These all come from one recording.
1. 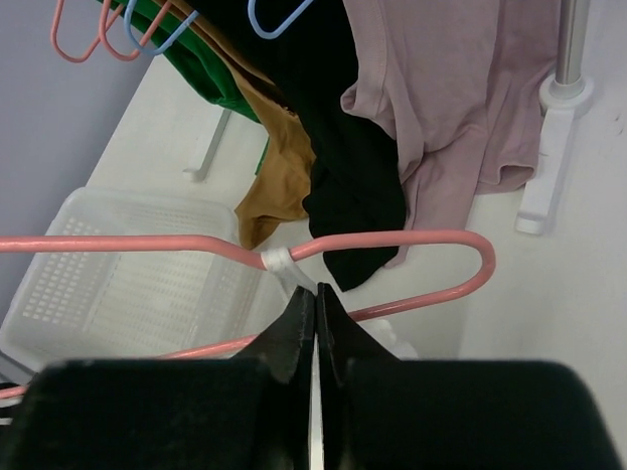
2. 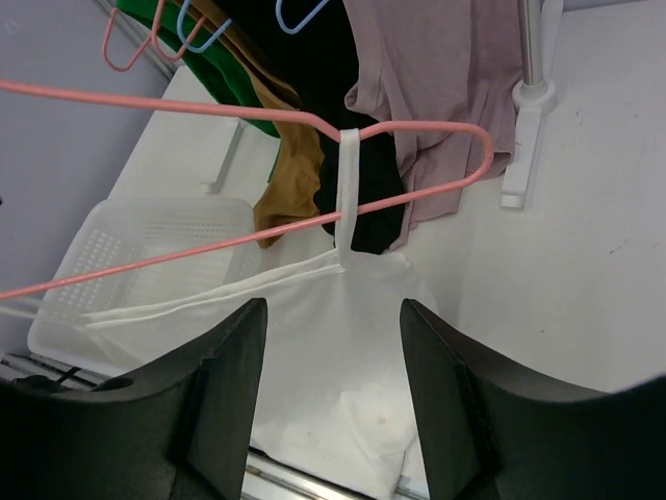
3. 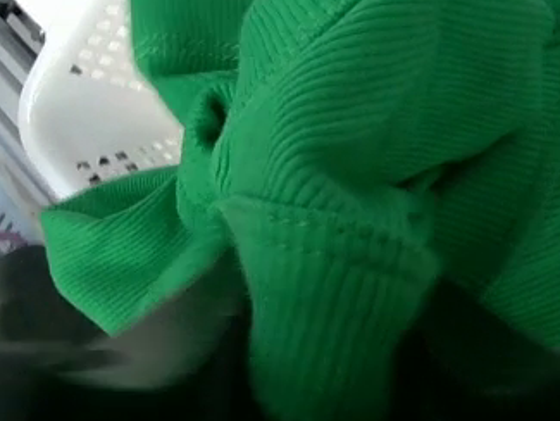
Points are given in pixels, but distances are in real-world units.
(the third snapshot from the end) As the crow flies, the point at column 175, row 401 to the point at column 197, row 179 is 672 mm.
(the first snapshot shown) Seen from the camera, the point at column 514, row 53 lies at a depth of 475 mm.
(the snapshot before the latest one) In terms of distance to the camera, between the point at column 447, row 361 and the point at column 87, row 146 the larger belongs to the point at column 87, row 146.
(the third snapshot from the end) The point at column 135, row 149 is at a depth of 790 mm.
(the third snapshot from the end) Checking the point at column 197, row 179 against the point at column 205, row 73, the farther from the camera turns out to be the point at column 197, row 179.
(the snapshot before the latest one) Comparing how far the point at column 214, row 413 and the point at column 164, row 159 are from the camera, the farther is the point at column 164, row 159.
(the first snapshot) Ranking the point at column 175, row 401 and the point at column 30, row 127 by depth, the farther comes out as the point at column 30, row 127.
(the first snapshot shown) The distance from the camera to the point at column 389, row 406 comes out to 31 mm.
